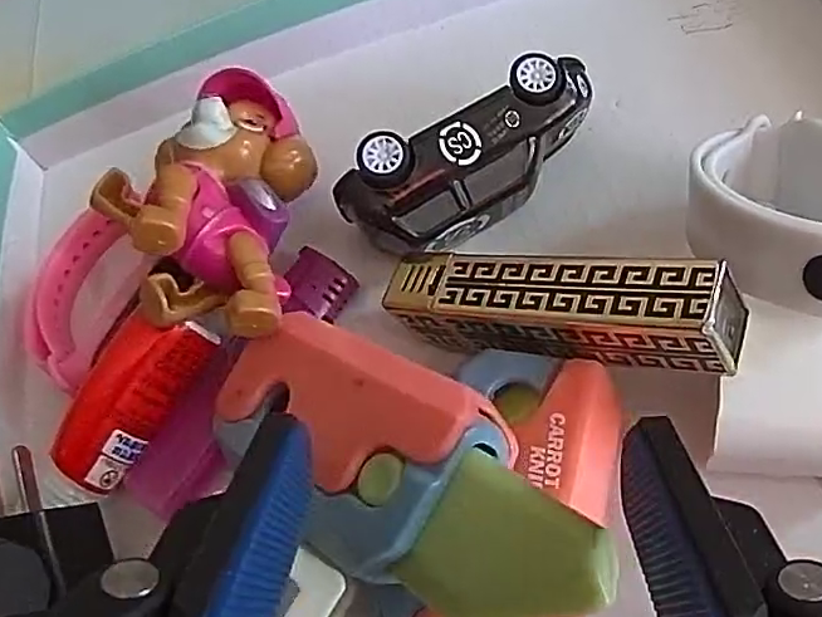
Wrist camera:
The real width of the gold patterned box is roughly 2 centimeters.
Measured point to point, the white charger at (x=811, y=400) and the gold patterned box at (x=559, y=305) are 5 centimeters apart.
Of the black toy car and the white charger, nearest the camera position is the white charger.
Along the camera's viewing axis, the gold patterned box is 15 centimeters out.
